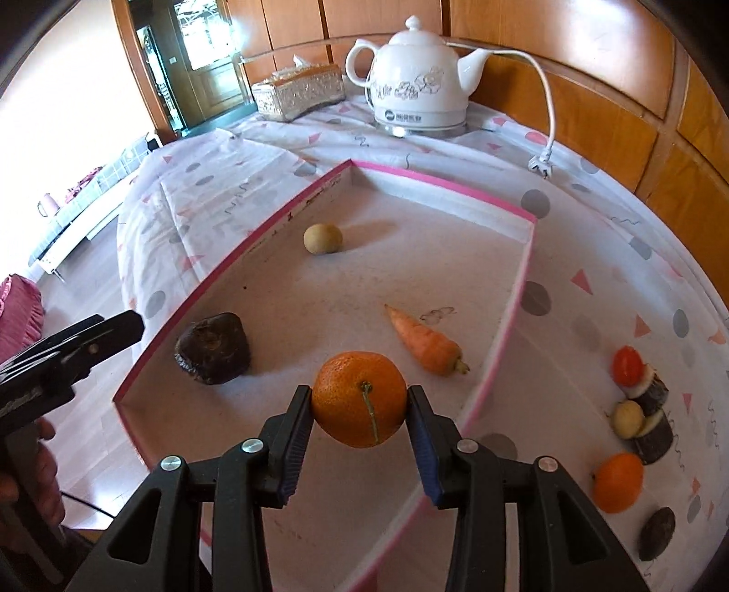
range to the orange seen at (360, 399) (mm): 99
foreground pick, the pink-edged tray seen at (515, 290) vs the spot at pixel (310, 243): pink-edged tray seen at (515, 290)
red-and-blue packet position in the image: Red-and-blue packet not visible.
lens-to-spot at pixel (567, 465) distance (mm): 119
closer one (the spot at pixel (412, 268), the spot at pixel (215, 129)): spot at pixel (412, 268)
